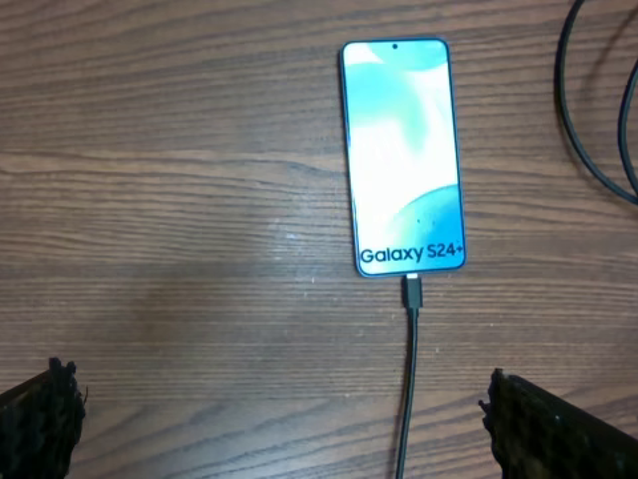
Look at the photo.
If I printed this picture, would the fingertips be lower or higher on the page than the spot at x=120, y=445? higher
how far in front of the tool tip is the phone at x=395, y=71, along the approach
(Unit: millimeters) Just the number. 240
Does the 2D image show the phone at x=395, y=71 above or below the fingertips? above
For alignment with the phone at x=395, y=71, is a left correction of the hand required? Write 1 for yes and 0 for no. 0
